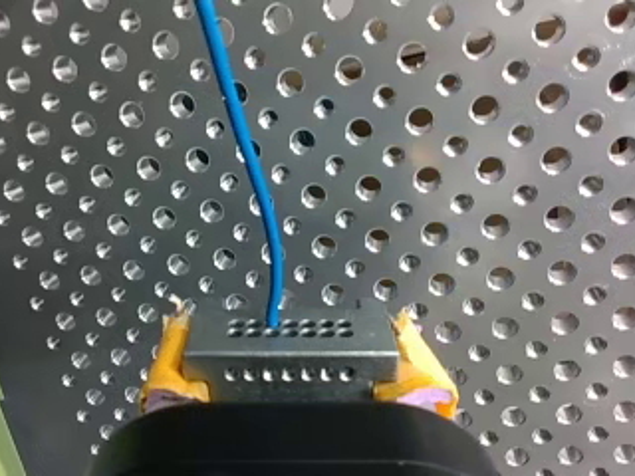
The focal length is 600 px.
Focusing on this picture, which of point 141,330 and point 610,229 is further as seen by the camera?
point 141,330

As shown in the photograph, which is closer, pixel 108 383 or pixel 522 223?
pixel 522 223

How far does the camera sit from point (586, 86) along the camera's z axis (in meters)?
0.190

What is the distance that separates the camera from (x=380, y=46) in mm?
194

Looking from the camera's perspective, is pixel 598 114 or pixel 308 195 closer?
pixel 598 114

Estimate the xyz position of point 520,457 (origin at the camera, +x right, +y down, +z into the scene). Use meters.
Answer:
(0.083, 0.089, 0.248)

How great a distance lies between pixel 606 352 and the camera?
0.729 feet

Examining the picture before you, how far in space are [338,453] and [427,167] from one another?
0.488 ft

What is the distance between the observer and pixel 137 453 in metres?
0.078

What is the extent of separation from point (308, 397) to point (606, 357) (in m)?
0.151

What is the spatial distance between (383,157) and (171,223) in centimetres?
8.7

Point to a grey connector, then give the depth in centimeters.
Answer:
(288, 359), 11.2 centimeters

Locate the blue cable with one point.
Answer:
[241, 127]

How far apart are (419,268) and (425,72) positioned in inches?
2.72

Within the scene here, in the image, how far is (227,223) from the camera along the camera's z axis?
0.225 meters

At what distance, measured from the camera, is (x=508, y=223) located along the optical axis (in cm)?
21.0

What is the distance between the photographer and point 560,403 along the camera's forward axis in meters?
0.233

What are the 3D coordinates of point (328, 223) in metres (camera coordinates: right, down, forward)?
(0.004, -0.005, 0.219)

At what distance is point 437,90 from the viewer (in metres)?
0.196
